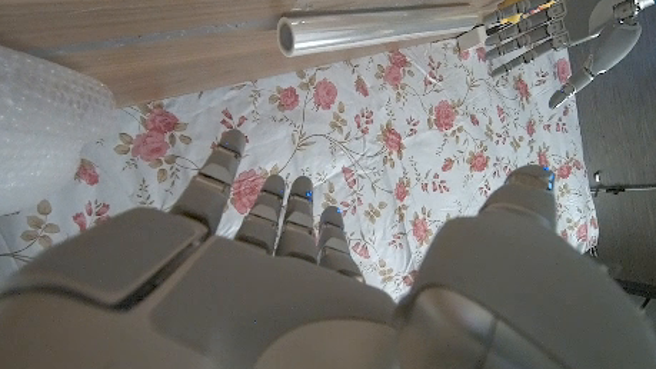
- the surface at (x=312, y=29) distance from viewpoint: 0.408 metres
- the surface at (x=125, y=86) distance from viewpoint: 0.453 metres
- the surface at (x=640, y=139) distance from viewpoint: 1.679 metres
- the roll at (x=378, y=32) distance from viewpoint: 0.488 metres
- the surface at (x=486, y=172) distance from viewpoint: 0.986 metres
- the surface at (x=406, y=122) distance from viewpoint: 0.851 metres
